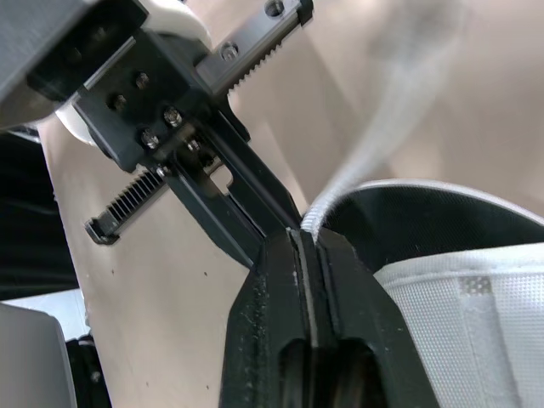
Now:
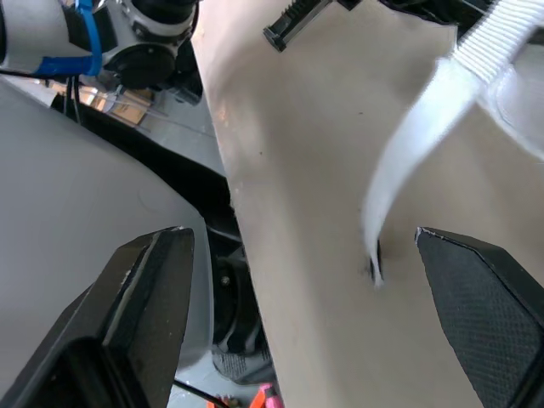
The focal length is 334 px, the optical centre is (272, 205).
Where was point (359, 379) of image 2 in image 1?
out of view
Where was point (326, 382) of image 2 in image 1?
out of view
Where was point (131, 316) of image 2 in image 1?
on the gripper
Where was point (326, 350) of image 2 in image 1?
out of view
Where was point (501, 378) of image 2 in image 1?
on the gripper
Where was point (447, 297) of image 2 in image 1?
on the gripper
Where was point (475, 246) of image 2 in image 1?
on the gripper
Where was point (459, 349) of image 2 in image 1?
on the gripper
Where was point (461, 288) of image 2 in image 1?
on the gripper
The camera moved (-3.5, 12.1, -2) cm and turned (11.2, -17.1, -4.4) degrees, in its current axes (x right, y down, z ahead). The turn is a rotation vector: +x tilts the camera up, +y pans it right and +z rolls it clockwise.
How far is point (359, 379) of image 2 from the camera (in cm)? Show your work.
In image 1: out of view, so can't triangulate
Depth by eye ~ 14.0 cm
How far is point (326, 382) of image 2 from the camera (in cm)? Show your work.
In image 1: out of view, so can't triangulate
Depth by eye ~ 15.3 cm
